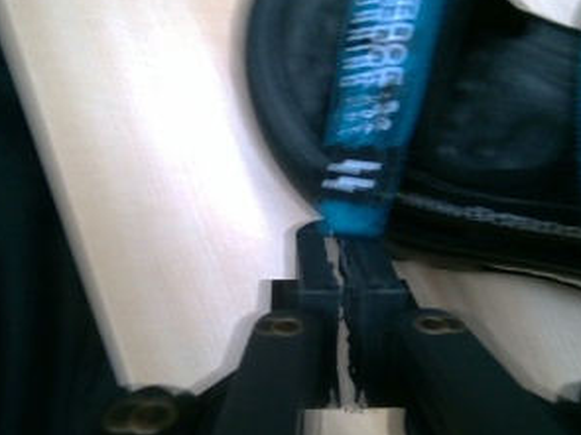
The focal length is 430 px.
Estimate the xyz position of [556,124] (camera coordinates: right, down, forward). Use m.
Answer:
(0.066, -0.023, 0.105)

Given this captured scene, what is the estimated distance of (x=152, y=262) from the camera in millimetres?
165

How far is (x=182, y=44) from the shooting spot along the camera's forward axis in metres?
0.174

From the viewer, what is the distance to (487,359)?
0.200 feet

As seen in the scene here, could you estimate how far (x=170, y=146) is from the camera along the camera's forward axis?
16.9cm

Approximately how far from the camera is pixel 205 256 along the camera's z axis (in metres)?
0.160

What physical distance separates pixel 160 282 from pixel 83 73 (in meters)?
0.096

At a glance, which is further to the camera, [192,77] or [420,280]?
[192,77]

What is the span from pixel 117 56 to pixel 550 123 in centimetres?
16.2

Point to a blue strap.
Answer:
[373, 117]

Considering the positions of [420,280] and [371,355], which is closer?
[371,355]

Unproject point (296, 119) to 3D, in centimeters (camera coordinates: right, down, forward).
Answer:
(0.2, -2.8, 12.1)

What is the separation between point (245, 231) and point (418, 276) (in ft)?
0.208

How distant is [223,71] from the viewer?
0.551 feet

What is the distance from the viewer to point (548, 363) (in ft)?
0.429

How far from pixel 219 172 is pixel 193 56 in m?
0.049

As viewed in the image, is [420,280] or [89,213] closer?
[420,280]

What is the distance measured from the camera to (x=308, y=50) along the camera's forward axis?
12.7 cm
